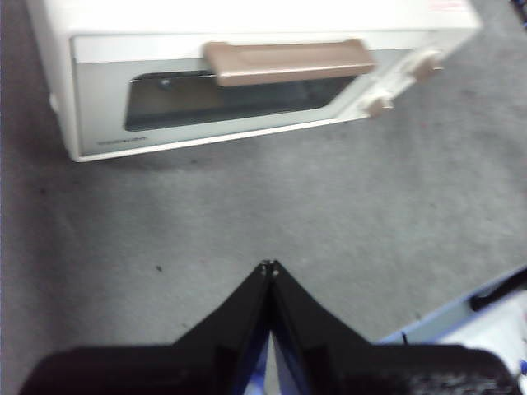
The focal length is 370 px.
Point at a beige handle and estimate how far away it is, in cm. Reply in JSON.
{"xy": [239, 65], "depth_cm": 23.1}
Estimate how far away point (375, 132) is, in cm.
53.5
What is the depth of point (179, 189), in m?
0.395
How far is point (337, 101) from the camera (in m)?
0.416
